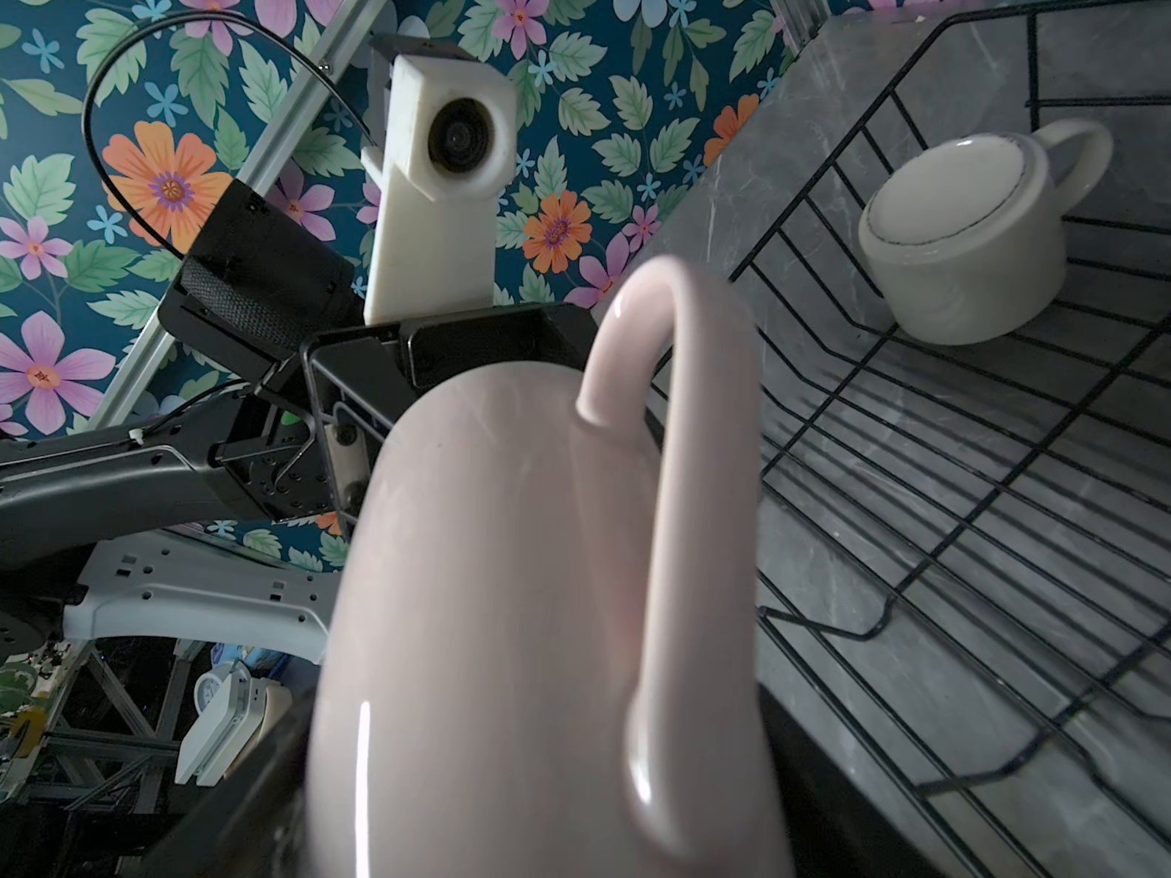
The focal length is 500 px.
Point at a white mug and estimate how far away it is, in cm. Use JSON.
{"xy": [960, 222], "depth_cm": 25.8}
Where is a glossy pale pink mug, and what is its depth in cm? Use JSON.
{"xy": [537, 738], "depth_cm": 5.8}
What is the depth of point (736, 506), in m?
0.061
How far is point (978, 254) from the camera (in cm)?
25.4
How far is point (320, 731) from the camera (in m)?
0.069
